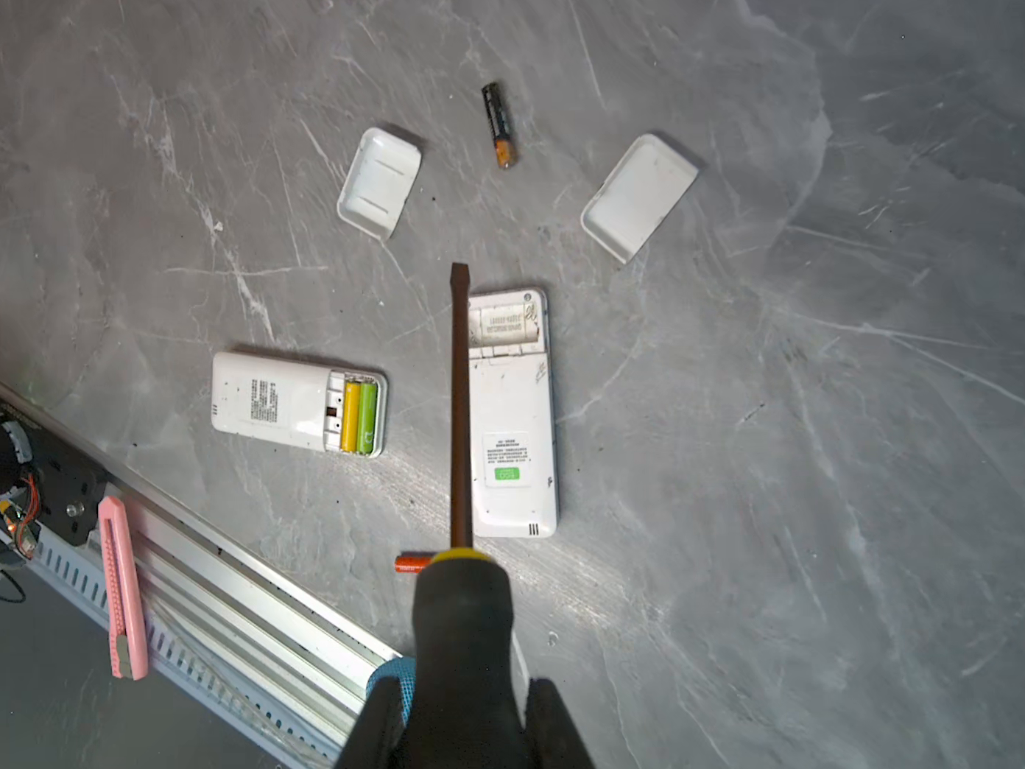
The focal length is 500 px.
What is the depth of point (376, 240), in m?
0.322
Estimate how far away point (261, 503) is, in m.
0.370
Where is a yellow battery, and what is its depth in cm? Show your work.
Position in the image: (350, 387)
Edges: (348, 452), (353, 382)
Size in the image = √((353 - 348)² + (452 - 382)²) = 70 px
Real size ≈ 4.4 cm
Distance = focal length · real size / size in the image = 500 · 4.4 / 70 = 31.4 cm
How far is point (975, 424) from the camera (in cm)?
24.5
